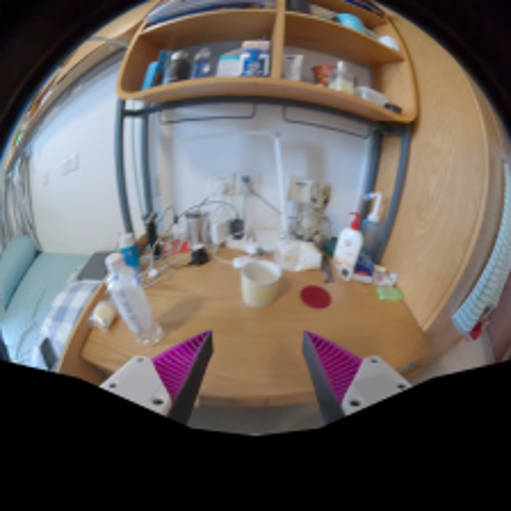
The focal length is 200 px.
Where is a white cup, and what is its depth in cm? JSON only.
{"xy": [258, 290], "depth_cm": 43.1}
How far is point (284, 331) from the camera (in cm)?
40.8
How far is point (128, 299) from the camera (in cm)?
27.2
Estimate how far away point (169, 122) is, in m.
0.513
